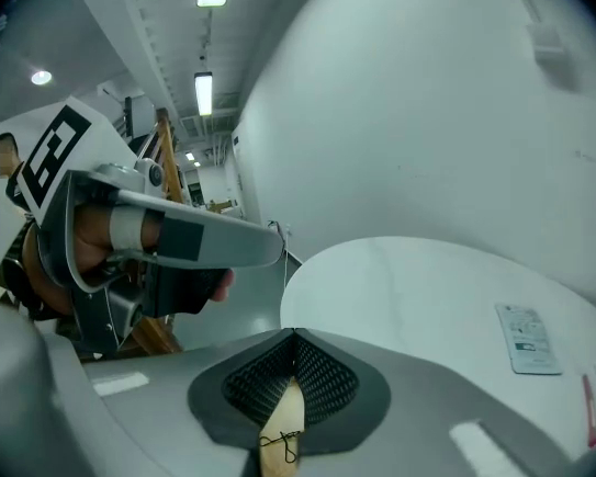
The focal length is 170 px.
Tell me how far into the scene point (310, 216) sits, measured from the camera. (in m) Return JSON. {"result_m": 1.28}
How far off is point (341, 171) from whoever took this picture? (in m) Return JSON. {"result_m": 0.85}
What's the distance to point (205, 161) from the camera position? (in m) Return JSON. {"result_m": 4.19}
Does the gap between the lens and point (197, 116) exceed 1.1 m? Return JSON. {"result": true}
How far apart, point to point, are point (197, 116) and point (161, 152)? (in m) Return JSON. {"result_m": 1.33}
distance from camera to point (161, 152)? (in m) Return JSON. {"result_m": 1.84}
